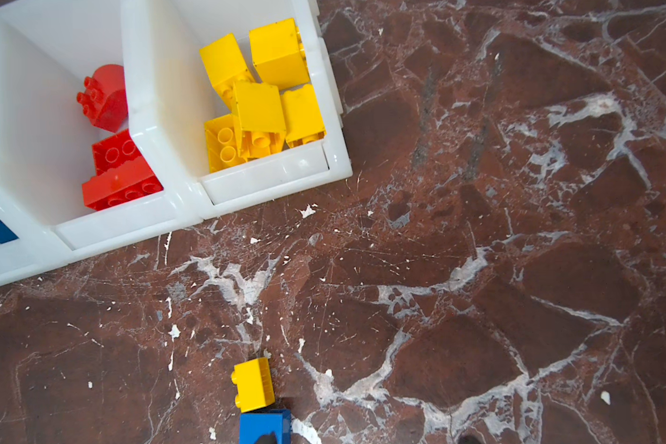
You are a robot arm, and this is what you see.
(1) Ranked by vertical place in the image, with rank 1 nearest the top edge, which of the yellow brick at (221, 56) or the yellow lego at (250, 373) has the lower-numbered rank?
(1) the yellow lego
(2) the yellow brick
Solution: 2
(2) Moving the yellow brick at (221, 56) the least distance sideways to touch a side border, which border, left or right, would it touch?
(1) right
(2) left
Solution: 2
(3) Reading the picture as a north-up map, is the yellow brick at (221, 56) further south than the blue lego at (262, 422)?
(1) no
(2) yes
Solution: 1
